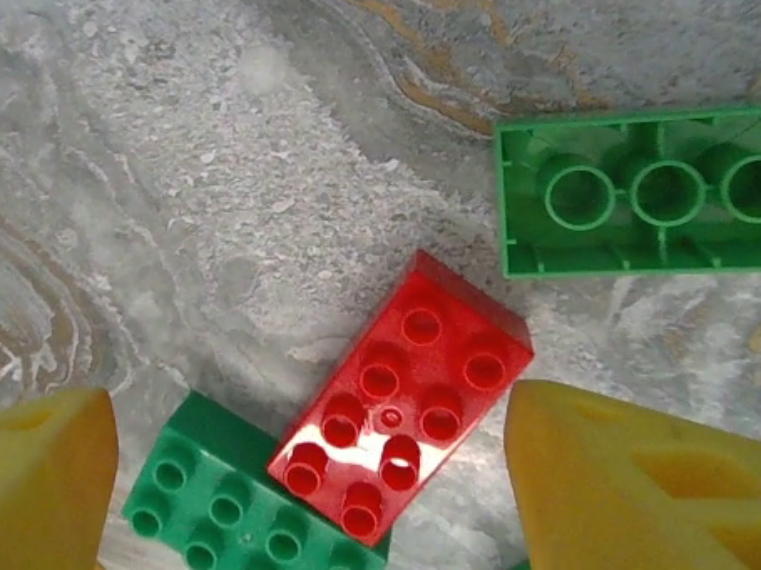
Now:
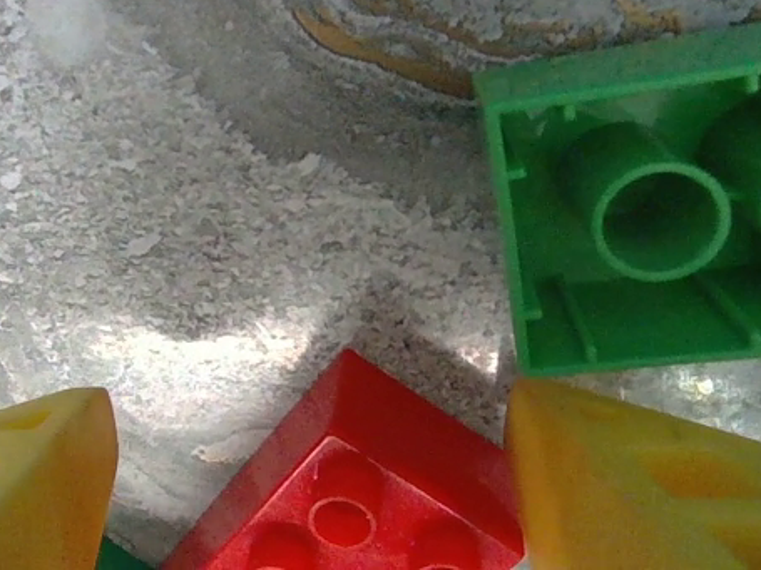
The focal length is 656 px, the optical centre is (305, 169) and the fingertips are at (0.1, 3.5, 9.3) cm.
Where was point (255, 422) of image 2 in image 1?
[334, 332]
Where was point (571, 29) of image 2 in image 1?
[548, 101]
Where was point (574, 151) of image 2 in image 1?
[543, 165]
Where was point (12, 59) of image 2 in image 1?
[225, 86]
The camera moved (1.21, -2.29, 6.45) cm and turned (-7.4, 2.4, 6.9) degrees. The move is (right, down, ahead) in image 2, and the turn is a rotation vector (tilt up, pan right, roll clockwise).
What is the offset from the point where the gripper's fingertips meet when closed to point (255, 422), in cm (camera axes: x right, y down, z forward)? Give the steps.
Match in image 1: (334, 332)
Lens distortion: small
Without the rotation = (334, 332) rotated by (7.4, -2.4, -6.9) degrees = (320, 242)
Parallax in y = 242 − 422 = -180 px
Pixels from centre = 242 − 169 = 73 px
Depth = (focal length × move down − pixels from centre × move ahead) ÷ parallax = (656 × (-2.29) − 73 × 6.45) ÷ (-180) = (-1502.24 − 470.85) ÷ (-180) = -1973.09 ÷ (-180) = 11.0 cm
Right of the camera = (x − centre x) × depth ÷ focal length = (255 − 305) × 11.0 ÷ 656 = -0.8 cm
Down from the camera = (y − centre y) × depth ÷ focal length = (422 − 169) × 11.0 ÷ 656 = 4.2 cm
From the fingertips = (right, down, depth) − fingertips = (-0.8, 4.2, 11.0) − (0.1, 3.5, 9.3) = (-0.9, 0.7, 1.7) cm
Is that point where the fingertips would close? maybe
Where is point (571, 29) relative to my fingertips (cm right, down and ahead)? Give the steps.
Match in image 1: (548, 101)
Lens distortion: small
Without the rotation = (548, 101) rotated by (7.4, -2.4, -6.9) degrees = (508, -12)
Parallax in x = 508 − 571 = -63 px
Pixels from centre = 508 − 305 = 203 px
Depth = (focal length × move right − pixels from centre × move ahead) ÷ parallax = (656 × 1.21 − 203 × 6.45) ÷ (-63) = (793.76 − 1309.35) ÷ (-63) = -515.59 ÷ (-63) = 8.2 cm
Right of the camera = (x − centre x) × depth ÷ focal length = (571 − 305) × 8.2 ÷ 656 = 3.3 cm
Down from the camera = (y − centre y) × depth ÷ focal length = (29 − 169) × 8.2 ÷ 656 = -1.8 cm
From the fingertips = (right, down, depth) − fingertips = (3.3, -1.8, 8.2) − (0.1, 3.5, 9.3) = (3.2, -5.3, -1.1) cm
Is that point where the fingertips would close? no
